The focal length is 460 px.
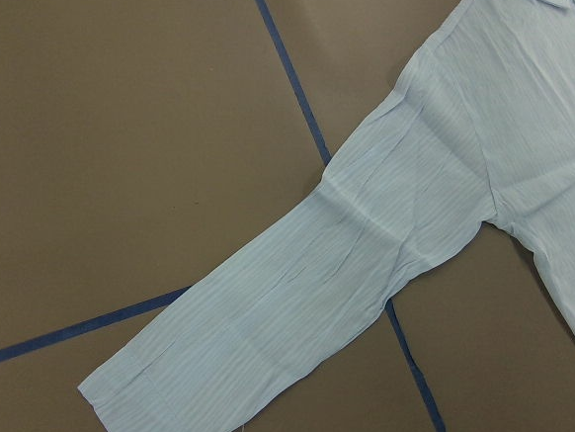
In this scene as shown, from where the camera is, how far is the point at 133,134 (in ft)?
1.50

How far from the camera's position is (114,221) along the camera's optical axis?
42.6cm

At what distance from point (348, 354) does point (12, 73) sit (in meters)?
0.43

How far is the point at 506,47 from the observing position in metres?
0.57

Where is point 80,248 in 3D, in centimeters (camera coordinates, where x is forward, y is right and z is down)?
(41.4, -18.7, 2.9)

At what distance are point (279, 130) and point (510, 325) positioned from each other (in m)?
0.30

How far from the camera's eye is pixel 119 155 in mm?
447

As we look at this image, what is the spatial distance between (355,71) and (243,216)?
0.706ft

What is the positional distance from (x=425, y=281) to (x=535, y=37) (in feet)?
1.19

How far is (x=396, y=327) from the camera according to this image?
0.44 meters

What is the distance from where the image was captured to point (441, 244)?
470mm

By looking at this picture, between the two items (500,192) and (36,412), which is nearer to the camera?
(36,412)

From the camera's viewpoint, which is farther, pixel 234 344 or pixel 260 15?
pixel 260 15

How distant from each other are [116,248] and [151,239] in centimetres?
3.2

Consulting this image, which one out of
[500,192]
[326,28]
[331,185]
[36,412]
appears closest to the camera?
[36,412]

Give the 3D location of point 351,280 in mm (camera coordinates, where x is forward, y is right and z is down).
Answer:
(443, 62, 62)

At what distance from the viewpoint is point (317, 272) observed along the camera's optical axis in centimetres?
44.0

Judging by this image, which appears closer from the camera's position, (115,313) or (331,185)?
(115,313)

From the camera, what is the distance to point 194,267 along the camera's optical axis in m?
0.42

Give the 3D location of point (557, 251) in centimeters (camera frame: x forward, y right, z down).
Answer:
(48.8, 28.7, 3.8)

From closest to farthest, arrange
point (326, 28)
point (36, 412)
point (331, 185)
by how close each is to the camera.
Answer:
point (36, 412)
point (331, 185)
point (326, 28)

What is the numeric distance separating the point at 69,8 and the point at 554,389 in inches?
24.70

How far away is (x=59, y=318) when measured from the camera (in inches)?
15.45
